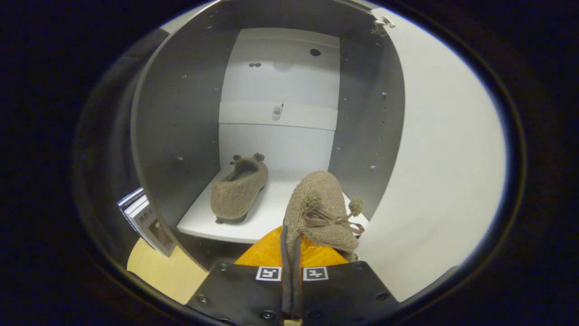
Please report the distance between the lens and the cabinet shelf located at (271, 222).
22.7 centimetres

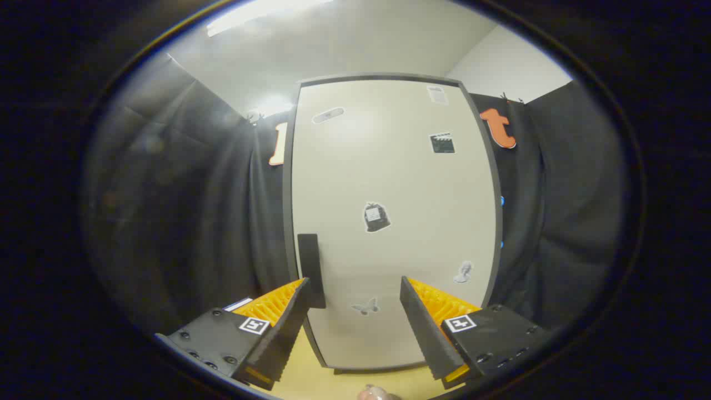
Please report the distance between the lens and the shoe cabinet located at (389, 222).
27.1 centimetres

